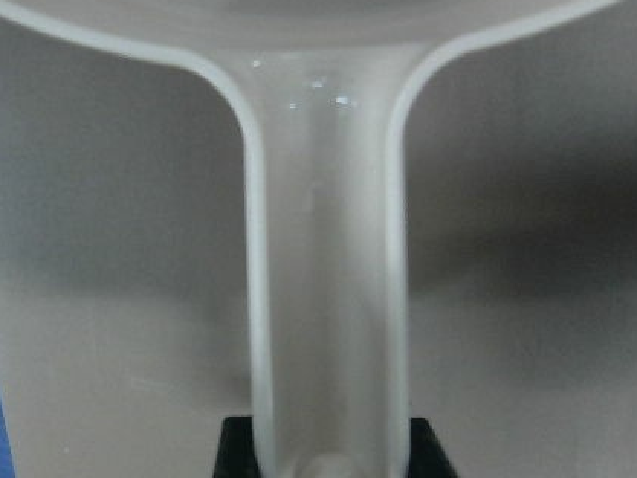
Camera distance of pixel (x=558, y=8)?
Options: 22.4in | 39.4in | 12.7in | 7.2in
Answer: 7.2in
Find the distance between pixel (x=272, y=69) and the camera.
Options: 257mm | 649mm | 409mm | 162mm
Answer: 162mm
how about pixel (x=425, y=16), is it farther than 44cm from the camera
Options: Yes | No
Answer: No
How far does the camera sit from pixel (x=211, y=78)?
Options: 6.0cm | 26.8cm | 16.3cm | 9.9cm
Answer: 16.3cm
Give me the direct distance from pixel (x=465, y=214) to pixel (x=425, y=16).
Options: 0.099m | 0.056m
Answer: 0.056m
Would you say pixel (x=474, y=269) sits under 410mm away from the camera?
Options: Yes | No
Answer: Yes
